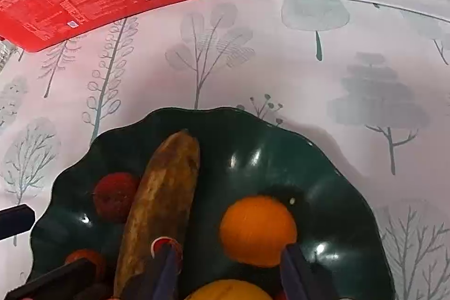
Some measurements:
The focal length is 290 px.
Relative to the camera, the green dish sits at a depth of seven inches.
